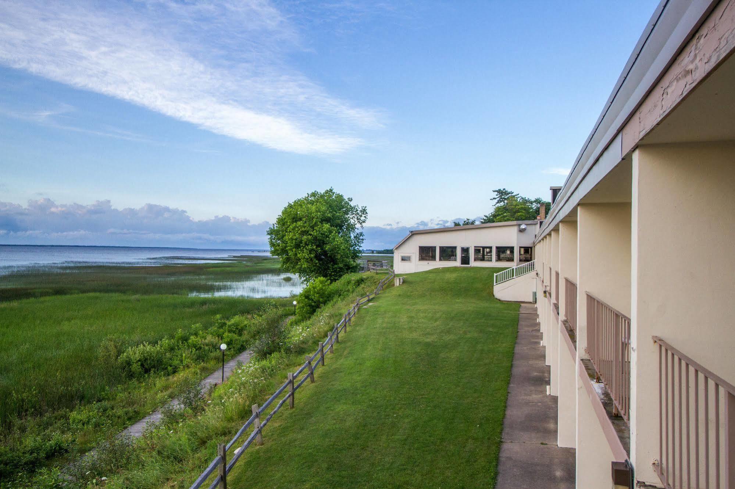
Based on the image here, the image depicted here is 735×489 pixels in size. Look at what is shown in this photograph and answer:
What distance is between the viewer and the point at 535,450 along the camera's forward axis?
916 centimetres

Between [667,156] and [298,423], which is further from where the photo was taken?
[298,423]

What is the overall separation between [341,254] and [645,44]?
130ft

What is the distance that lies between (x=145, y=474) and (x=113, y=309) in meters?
26.5

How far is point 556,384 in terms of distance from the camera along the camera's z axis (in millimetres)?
11844

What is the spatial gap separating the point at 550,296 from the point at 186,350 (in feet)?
63.6

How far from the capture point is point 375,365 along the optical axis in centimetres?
1492

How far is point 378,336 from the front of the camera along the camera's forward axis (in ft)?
62.3

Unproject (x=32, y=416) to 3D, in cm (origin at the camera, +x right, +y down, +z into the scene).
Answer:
(-1164, 599, 1573)

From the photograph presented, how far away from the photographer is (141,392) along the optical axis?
18.9 m

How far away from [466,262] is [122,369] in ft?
91.1

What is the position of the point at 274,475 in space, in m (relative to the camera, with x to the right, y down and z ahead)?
(-1.70, 4.26, 8.30)

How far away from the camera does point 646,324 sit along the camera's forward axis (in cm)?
291

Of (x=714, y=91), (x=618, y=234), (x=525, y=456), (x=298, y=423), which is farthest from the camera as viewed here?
(x=298, y=423)

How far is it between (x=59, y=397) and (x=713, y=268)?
68.2ft

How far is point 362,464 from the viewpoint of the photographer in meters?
8.61

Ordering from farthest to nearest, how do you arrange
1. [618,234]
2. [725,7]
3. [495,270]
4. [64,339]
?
[495,270] → [64,339] → [618,234] → [725,7]

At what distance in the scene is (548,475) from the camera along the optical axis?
8156 mm

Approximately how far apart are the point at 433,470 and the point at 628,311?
456 cm

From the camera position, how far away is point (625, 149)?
3.20m

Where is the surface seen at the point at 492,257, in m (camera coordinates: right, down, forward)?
(10.61, 1.08, 38.47)

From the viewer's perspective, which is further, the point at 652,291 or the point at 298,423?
the point at 298,423
